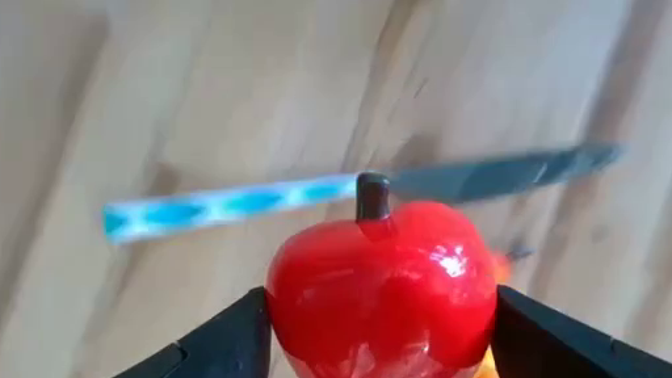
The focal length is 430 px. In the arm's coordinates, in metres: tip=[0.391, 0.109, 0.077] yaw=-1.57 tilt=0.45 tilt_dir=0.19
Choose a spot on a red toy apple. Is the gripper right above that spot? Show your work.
Red toy apple: at (382, 277)
Going straight down, the gripper lands at: (386, 301)
Offset right in the picture: about -0.001 m
Offset up in the picture: about 0.007 m
Picture right, in the arm's axes = (cos(yaw), sin(yaw)) = (cos(-1.57), sin(-1.57)) = (0.001, -1.000)
Picture up, in the arm's axes = (-sin(yaw), cos(yaw)) = (1.000, 0.001)
Move = offset right * picture right + offset up * picture up = -0.001 * (0.001, -1.000) + 0.007 * (1.000, 0.001) = (0.007, 0.001) m
New position = tip + move = (0.391, 0.109) + (0.007, 0.001) = (0.398, 0.110) m
Length of the move = sqrt(0.007^2 + 0.001^2) = 0.007 m
Lined up (within 0.02 m)? 0.007 < 0.02, so yes
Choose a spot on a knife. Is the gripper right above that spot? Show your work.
Knife: at (456, 183)
Going straight down, the gripper lands at: (386, 301)
Offset right in the picture: about 0.031 m
Offset up in the picture: about 0.045 m
Picture right, in the arm's axes = (cos(yaw), sin(yaw)) = (cos(-1.57), sin(-1.57)) = (0.001, -1.000)
Picture up, in the arm's axes = (-sin(yaw), cos(yaw)) = (1.000, 0.001)
Move = offset right * picture right + offset up * picture up = 0.031 * (0.001, -1.000) + 0.045 * (1.000, 0.001) = (0.045, -0.031) m
New position = tip + move = (0.391, 0.109) + (0.045, -0.031) = (0.436, 0.078) m
Length of the move = sqrt(0.045^2 + (-0.031)^2) = 0.055 m
Lined up (within 0.02 m)? 0.055 >= 0.02, so no
